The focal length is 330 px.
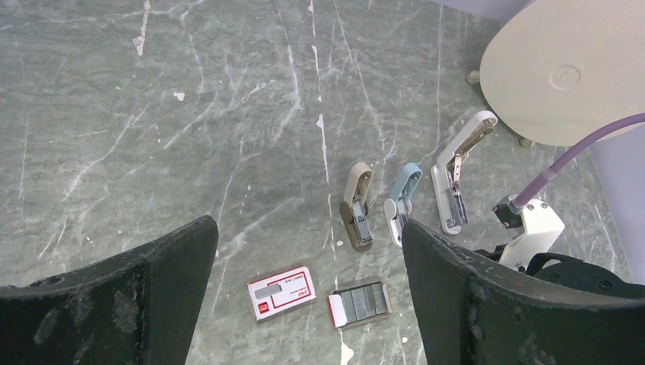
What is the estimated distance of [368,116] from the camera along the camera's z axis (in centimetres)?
48.2

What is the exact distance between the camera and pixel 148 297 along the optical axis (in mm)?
90

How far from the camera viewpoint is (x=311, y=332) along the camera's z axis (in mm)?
362

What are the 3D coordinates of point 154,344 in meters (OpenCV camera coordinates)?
(-0.048, 0.046, 0.094)

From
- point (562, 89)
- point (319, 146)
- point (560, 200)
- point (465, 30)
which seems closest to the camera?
point (319, 146)

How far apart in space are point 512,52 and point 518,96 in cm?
7.4

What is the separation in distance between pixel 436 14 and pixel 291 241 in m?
0.52

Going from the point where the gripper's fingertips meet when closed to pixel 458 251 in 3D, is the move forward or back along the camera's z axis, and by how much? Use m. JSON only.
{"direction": "back", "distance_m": 0.048}

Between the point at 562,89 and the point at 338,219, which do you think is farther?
the point at 562,89

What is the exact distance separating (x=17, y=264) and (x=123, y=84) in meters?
0.20

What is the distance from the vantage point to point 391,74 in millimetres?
524

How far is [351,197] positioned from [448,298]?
0.970 feet

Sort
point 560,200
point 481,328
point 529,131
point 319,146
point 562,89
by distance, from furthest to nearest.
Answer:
point 560,200 → point 529,131 → point 562,89 → point 319,146 → point 481,328

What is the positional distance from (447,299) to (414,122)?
450 millimetres

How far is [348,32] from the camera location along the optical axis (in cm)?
51.8

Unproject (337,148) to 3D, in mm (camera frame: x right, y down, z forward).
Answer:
(21, -49, 445)

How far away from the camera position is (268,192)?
1.284ft

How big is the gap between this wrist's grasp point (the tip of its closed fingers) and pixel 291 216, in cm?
24.6

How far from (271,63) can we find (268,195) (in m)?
0.19

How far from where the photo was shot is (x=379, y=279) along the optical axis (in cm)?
41.2

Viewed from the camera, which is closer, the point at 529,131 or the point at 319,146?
the point at 319,146

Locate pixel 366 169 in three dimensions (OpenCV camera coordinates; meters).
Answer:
(0.050, -0.016, 0.366)

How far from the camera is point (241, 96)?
16.35 inches

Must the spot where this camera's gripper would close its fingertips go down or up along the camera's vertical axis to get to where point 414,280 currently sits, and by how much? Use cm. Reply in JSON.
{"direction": "down", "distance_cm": 2.0}

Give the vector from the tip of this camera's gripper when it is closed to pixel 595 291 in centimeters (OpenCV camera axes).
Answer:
(18.1, 5.1, 5.8)

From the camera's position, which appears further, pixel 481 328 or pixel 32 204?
pixel 32 204

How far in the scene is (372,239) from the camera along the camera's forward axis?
1.330 ft
